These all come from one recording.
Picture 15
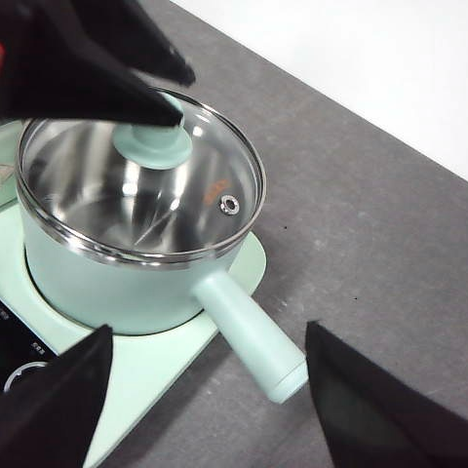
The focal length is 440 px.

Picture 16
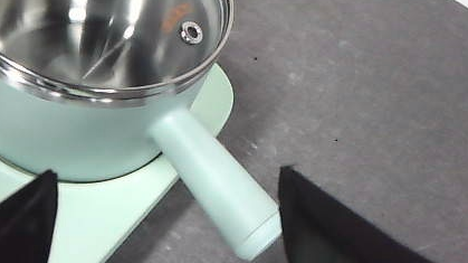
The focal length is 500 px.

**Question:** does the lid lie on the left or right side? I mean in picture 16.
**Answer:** left

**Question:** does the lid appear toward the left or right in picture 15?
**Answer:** left

